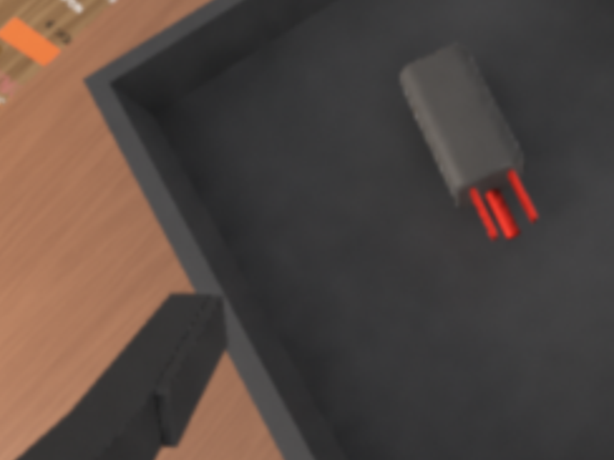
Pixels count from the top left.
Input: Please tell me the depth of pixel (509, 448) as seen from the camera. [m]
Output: 0.192 meters
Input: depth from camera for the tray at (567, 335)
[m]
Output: 0.193 meters
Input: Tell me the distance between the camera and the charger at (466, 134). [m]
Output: 0.186 meters
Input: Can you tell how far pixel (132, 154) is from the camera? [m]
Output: 0.214 meters
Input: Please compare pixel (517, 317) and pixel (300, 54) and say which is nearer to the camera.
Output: pixel (517, 317)
